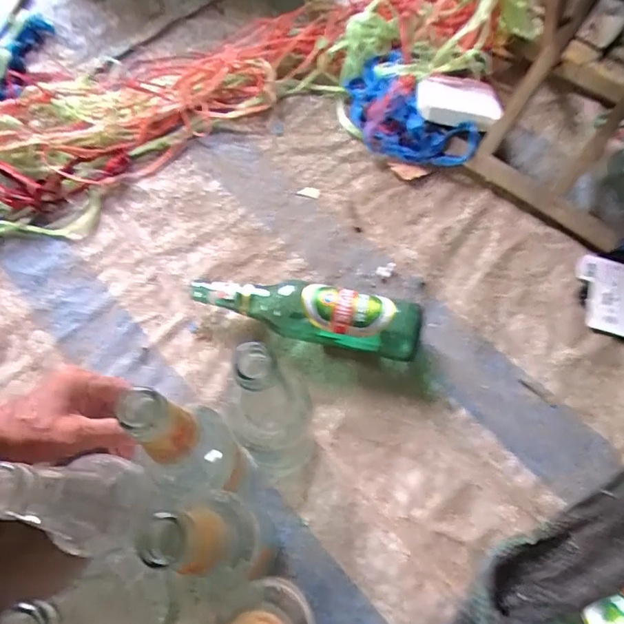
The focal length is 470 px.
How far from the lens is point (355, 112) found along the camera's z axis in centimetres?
71.1

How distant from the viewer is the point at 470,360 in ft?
1.797

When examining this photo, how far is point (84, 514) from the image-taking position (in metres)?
0.304

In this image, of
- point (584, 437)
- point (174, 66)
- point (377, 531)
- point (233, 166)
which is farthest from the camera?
point (174, 66)

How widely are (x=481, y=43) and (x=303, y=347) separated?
0.556 meters

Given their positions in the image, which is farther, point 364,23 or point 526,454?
point 364,23

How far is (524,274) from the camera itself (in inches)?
24.02

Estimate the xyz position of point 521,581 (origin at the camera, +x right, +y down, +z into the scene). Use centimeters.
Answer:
(20.0, 25.8, 44.8)

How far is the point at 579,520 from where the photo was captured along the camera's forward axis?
0.472 m

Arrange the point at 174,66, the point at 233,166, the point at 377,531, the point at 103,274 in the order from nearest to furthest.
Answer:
the point at 377,531 → the point at 103,274 → the point at 233,166 → the point at 174,66

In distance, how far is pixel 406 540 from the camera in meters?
0.461

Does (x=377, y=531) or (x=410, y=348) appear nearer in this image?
(x=377, y=531)

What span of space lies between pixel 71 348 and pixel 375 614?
0.443m

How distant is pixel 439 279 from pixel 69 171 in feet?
1.822

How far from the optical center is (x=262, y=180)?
2.238ft

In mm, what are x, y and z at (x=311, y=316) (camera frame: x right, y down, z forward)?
(0, 5, 511)

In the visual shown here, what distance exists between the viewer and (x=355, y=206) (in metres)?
0.655

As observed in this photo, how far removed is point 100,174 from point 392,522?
0.602 m

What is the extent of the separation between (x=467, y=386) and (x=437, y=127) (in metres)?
0.380

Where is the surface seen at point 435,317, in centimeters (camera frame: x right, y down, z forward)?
(15.3, 0.7, 57.6)

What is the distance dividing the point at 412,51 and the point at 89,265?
0.588m

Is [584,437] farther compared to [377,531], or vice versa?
[584,437]

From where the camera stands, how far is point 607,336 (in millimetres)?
568
